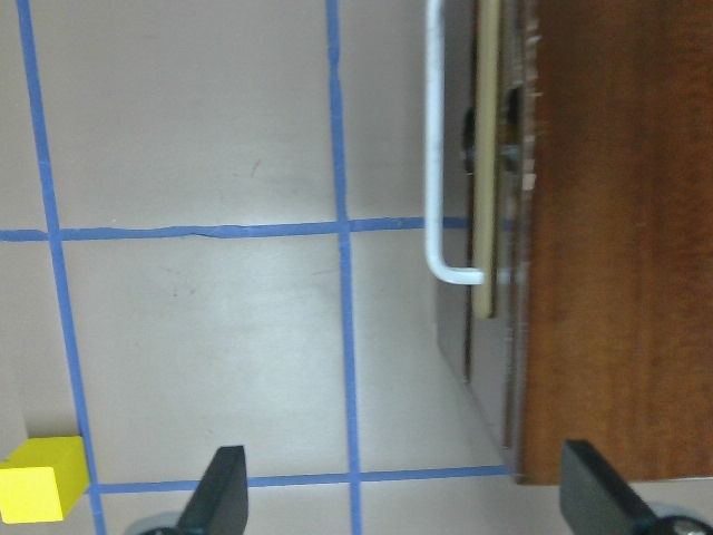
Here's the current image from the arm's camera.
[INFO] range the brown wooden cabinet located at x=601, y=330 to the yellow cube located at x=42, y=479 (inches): 17.3
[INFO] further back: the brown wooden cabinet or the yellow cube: yellow cube
